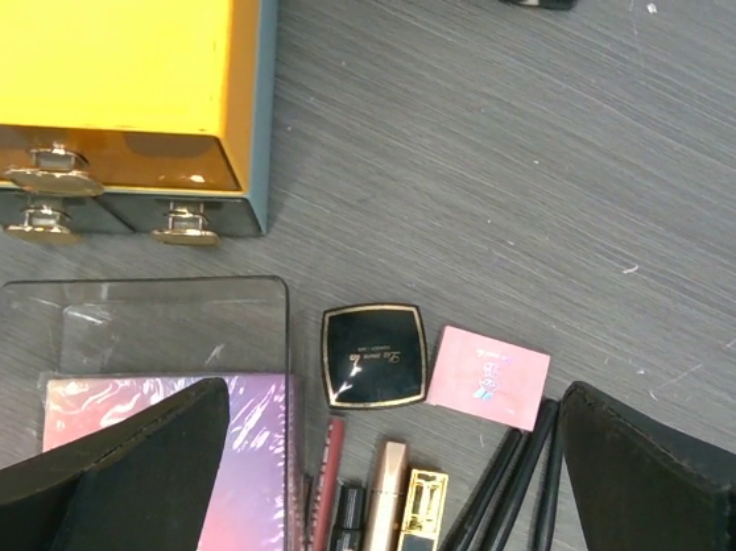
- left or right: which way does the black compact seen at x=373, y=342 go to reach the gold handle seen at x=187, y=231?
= left
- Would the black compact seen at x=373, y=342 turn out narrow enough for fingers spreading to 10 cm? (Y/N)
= Y
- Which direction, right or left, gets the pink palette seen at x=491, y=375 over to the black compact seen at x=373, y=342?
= left
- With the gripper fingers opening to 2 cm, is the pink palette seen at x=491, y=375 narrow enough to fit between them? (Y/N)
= N
